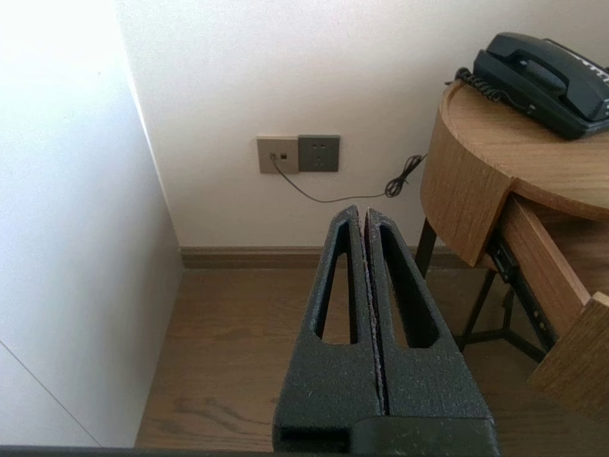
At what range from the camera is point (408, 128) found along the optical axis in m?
0.813

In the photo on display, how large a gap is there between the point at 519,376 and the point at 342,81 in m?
0.709

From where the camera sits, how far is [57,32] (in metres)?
0.543

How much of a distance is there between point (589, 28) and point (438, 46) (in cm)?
25.4

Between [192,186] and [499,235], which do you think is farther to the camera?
[192,186]

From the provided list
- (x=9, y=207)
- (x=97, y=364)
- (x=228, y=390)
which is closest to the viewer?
(x=9, y=207)

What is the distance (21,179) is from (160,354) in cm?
53.4

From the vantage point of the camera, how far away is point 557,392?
0.380 meters

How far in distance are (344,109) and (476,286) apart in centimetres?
60.0

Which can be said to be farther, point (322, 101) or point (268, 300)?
point (268, 300)

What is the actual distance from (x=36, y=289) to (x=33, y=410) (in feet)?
0.481

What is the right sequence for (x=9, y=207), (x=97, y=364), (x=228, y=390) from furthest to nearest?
(x=228, y=390) > (x=97, y=364) > (x=9, y=207)

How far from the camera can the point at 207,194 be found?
3.074ft

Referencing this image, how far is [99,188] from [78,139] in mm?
85

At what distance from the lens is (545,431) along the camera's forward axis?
0.763m

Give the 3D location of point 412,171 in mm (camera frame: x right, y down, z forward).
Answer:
(236, -123, 884)

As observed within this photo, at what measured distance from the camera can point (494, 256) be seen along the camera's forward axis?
494mm

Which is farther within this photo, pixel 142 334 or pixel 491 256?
pixel 142 334

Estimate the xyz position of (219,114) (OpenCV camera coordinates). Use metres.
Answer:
(-0.160, -0.218, 0.799)

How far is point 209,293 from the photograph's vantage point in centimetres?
101.4

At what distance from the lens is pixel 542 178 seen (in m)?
0.439

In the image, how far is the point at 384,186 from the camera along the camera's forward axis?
0.916m

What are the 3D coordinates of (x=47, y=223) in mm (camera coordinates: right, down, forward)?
(-322, -7, 533)
